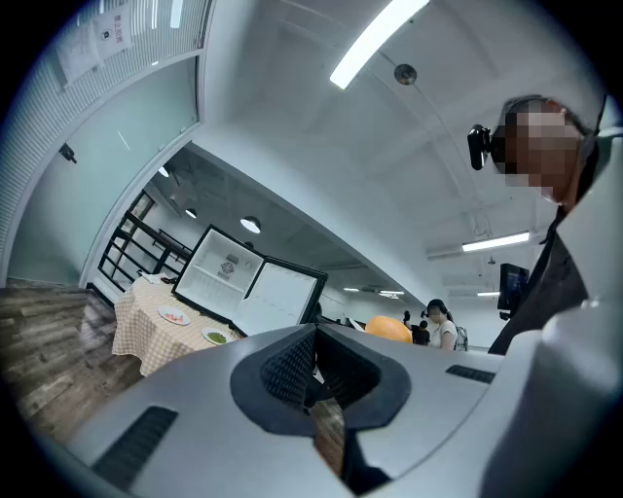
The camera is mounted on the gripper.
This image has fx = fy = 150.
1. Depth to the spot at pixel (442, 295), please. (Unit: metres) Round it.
Roughly 3.95 m.
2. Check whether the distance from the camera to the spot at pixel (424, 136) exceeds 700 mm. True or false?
True
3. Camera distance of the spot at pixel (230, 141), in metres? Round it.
Looks like 1.62 m.
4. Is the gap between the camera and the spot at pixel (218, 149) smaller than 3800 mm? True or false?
True
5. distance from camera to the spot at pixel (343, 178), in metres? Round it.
It's about 2.45 m away.
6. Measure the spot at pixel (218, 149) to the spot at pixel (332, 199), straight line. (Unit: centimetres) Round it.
It's about 183 cm.
